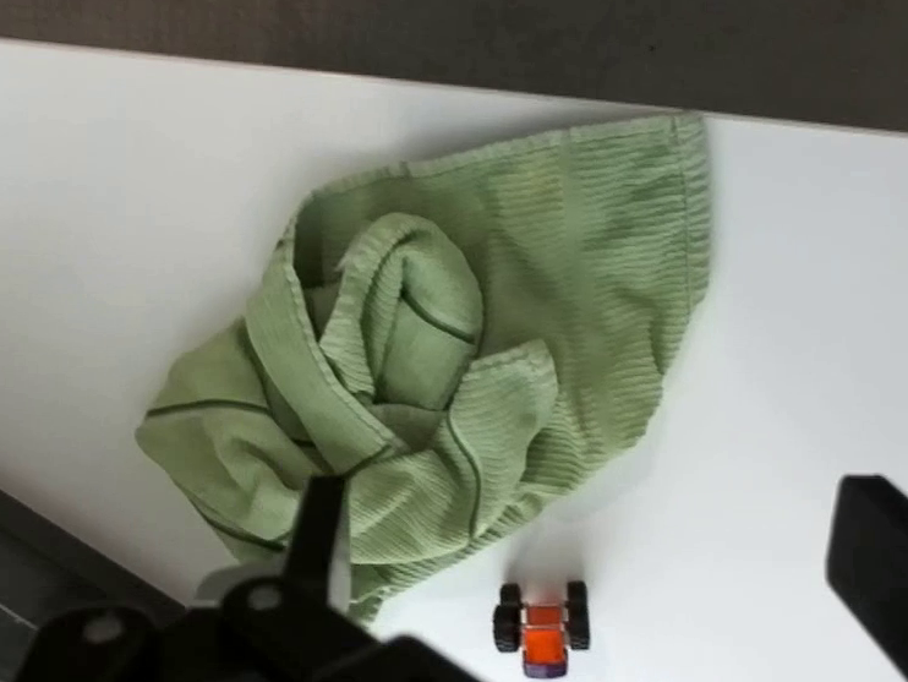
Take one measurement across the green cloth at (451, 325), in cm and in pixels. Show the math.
Real size ≈ 20.8 cm
Edge pixels: (344, 180), (572, 488)
Size in the image = sqrt((572 - 344)^2 + (488 - 180)^2) = 383 px
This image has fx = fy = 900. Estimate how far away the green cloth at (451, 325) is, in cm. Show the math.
Depth = focal length * real size / size in the image = 900 * 20.8 / 383 = 48.9 cm
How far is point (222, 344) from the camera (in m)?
0.492
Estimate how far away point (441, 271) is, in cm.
45.5
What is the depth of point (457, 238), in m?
0.476
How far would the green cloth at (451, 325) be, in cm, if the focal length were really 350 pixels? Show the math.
Depth = focal length * real size / size in the image = 350 * 20.8 / 383 = 19.0 cm
